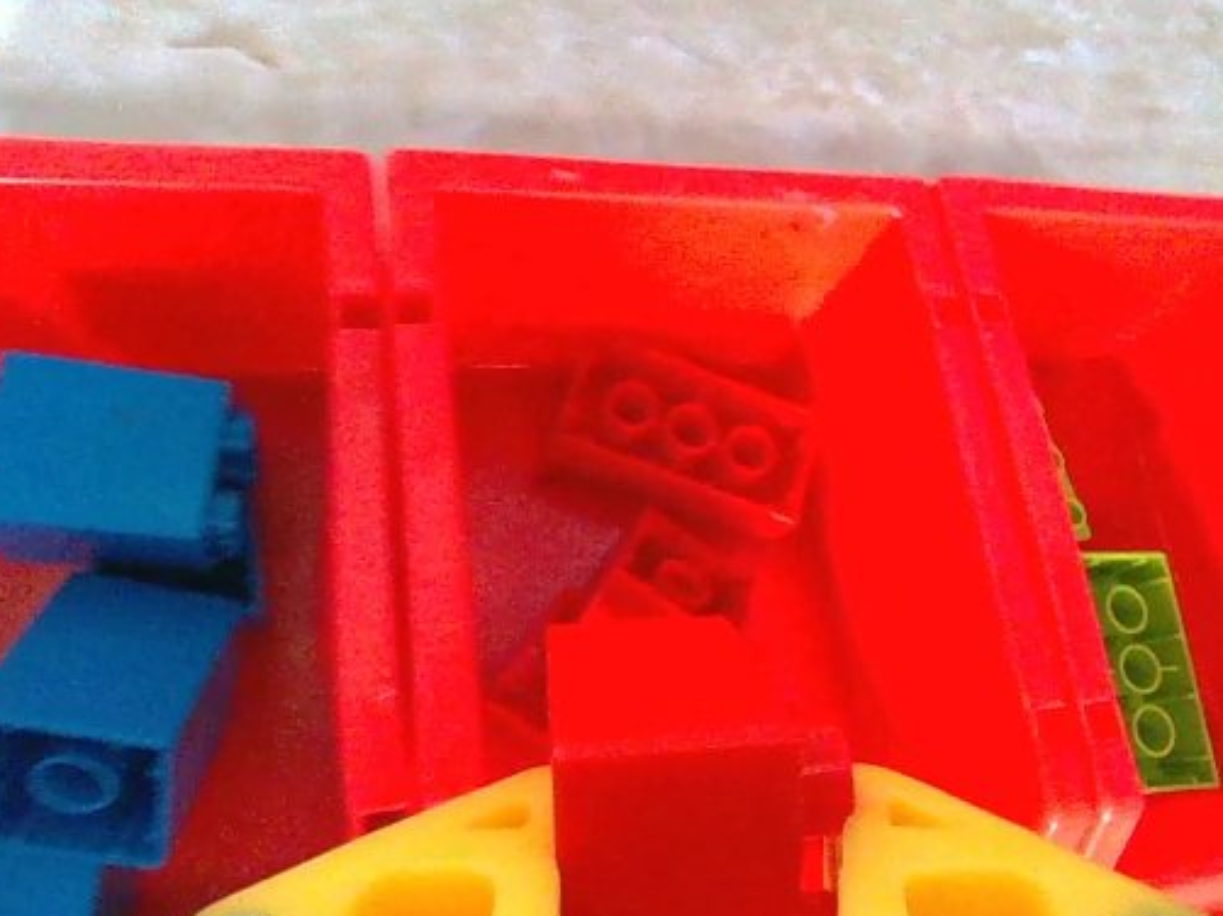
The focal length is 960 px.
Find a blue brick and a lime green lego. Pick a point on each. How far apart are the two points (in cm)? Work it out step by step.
Blue brick: pixel (91, 732), depth ~ 15.3 cm
Lime green lego: pixel (1131, 585), depth ~ 27.3 cm
Offset across the image ~ 22.3 cm
Depth offset = 27.3 - 15.3 = 12.0 cm
Straight-line distance = sqrt(offset across the image**2 + depth offset**2) = sqrt(22.3**2 + 12.0**2) = 25.3 cm
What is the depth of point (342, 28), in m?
0.28
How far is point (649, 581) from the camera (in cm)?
21.1
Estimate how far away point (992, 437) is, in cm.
20.1
